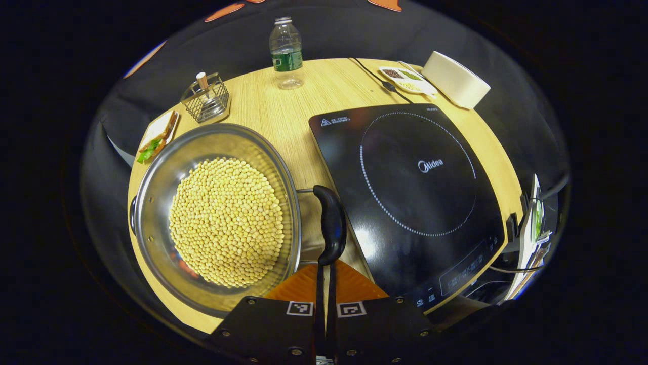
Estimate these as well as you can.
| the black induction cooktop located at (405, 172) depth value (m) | 0.168 |
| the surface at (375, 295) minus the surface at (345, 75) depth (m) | -0.248 |
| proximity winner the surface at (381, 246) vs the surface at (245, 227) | surface at (381, 246) |
